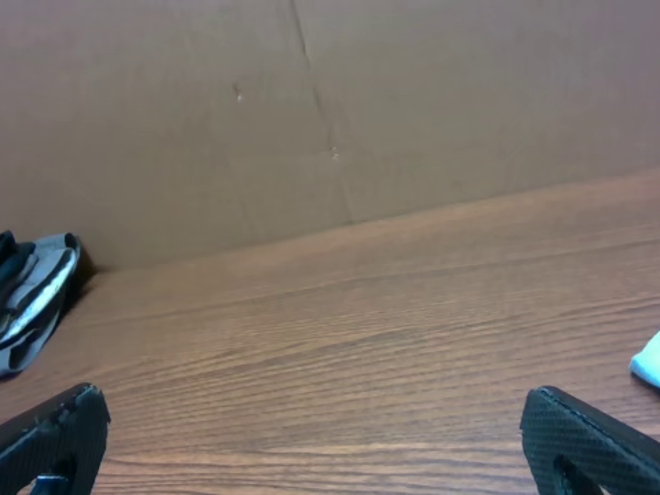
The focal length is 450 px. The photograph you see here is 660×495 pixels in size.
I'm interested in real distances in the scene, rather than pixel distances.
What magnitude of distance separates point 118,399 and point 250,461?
183mm

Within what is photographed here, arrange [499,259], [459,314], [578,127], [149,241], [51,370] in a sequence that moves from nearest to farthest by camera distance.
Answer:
[459,314] < [499,259] < [51,370] < [578,127] < [149,241]

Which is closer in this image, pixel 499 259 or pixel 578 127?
pixel 499 259

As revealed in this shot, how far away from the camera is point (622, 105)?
53.1 centimetres

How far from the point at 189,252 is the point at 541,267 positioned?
1.661ft

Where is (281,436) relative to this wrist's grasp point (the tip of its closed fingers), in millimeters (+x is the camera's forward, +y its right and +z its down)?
(238, -33, 107)

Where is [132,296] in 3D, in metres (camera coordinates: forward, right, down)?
(0.636, -0.286, 0.071)

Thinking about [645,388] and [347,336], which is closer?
[645,388]

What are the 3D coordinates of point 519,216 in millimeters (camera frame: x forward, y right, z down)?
(535, 224, -37)

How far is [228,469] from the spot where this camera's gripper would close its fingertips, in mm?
265

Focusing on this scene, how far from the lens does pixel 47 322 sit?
593 millimetres

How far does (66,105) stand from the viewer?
1.979 ft

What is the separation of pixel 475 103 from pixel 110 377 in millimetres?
522

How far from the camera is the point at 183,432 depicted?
1.193 feet

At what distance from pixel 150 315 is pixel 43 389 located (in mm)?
142

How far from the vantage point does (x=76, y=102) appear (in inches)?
23.61

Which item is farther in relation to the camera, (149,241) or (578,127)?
(149,241)

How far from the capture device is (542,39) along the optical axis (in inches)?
19.93

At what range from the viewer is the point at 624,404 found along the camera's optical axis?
28.3cm

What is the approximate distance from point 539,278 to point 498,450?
0.635 feet

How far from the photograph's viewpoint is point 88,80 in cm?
58.3

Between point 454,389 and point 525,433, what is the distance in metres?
0.248

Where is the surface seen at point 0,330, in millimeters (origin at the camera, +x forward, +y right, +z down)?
(538, -411, 104)

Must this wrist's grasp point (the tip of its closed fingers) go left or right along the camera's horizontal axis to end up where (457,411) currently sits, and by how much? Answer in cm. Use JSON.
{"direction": "right", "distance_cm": 9.2}

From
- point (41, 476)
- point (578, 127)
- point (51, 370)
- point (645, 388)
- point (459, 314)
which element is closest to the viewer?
point (41, 476)

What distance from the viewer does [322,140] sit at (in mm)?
592

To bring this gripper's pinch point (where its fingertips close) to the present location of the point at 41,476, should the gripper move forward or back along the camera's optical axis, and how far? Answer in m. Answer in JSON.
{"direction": "back", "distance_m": 0.020}
